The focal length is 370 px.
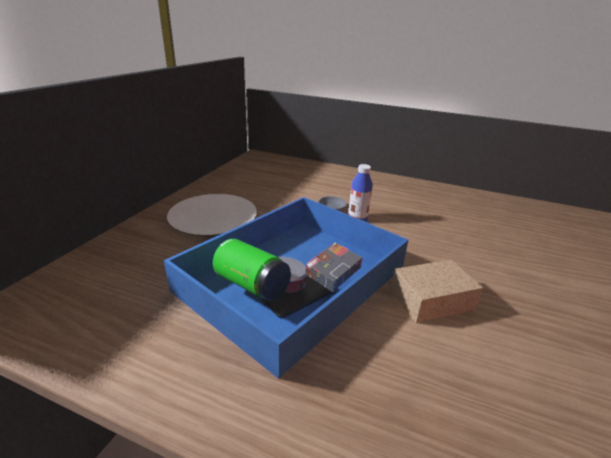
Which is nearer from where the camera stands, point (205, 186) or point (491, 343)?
point (491, 343)

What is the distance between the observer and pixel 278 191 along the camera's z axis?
3.826 ft

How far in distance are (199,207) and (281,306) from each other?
473mm

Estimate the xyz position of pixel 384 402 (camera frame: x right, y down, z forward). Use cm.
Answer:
(11.5, 25.4, 54.4)

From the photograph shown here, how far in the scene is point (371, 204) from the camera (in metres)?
1.111

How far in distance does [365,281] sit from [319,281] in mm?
86

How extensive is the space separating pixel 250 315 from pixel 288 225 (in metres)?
0.320

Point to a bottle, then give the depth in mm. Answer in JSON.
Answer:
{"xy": [361, 194], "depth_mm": 966}

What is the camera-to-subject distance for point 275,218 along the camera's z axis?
89.8cm

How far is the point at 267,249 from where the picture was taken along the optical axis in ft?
2.866

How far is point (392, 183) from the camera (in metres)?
1.258

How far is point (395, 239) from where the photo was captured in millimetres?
815

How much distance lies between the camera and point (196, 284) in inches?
25.30

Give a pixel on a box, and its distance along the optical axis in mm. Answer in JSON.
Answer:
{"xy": [435, 290], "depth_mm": 684}

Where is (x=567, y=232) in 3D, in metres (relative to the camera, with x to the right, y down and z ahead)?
(0.714, 0.009, 1.013)

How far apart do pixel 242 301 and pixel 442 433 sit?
15.61 inches

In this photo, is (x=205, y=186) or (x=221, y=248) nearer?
(x=221, y=248)

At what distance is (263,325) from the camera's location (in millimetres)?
661

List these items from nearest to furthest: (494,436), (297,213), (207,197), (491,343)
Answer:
(494,436) → (491,343) → (297,213) → (207,197)

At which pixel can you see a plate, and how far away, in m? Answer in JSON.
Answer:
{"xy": [211, 214], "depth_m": 1.010}
